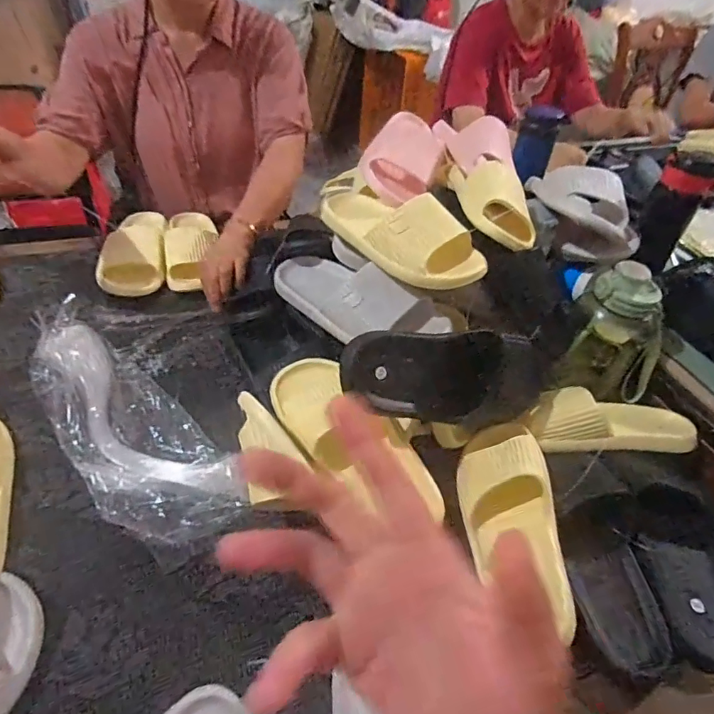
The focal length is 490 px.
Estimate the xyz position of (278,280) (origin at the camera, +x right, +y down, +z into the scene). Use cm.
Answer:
(-10.9, -10.8, 68.3)

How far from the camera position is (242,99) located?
92.3cm

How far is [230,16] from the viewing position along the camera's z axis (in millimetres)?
887

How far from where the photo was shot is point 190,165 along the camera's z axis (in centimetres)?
95.9

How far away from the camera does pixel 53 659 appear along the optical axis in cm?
44.0

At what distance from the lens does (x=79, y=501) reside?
1.770 ft

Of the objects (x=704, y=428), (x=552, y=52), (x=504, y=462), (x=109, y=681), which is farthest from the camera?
(x=552, y=52)

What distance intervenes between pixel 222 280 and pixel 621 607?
0.642 metres

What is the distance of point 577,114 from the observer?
128.7 cm

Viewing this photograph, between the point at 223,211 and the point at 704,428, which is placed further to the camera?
the point at 223,211

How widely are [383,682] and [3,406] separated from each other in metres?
0.623

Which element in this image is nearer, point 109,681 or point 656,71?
point 109,681

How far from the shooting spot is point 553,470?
1.917ft

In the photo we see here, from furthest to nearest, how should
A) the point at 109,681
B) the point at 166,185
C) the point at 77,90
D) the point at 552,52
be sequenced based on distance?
the point at 552,52
the point at 166,185
the point at 77,90
the point at 109,681

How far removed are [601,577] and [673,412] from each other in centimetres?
26.6

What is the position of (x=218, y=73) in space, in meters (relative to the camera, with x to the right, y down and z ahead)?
(-0.259, -0.530, 0.901)

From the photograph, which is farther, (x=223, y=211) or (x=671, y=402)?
(x=223, y=211)

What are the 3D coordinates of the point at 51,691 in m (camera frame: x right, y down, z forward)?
(-0.257, 0.281, 0.425)

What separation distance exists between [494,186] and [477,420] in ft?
1.026

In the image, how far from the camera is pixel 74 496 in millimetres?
543

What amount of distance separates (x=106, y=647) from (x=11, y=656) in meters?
0.070

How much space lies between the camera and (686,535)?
547 mm

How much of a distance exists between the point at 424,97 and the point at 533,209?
1962 millimetres
